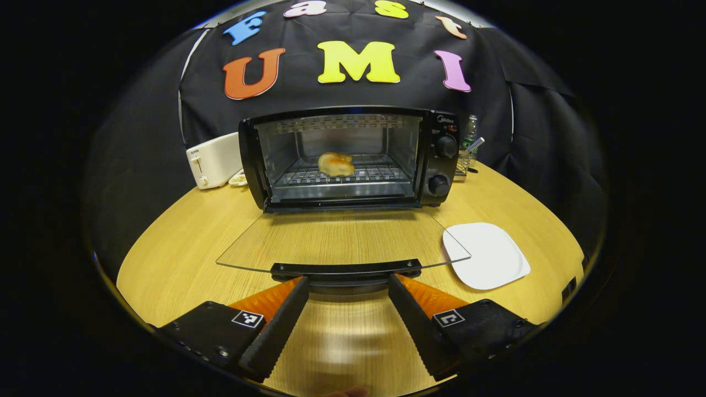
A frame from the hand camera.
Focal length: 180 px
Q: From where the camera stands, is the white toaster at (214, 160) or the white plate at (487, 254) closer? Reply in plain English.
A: The nearer one is the white plate.
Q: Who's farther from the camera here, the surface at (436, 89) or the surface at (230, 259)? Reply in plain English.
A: The farther one is the surface at (436, 89).
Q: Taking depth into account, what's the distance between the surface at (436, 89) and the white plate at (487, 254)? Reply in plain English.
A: Roughly 69.9 cm in a straight line.
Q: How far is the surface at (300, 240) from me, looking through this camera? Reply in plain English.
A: I'd say 23.0 cm.
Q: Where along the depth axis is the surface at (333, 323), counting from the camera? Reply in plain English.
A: Estimated at 12.7 cm.
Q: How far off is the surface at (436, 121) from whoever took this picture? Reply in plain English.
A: Depth: 19.1 cm.
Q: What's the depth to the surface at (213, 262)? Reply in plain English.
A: Around 18.2 cm.
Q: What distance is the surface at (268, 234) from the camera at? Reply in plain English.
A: About 24.1 cm from the camera.
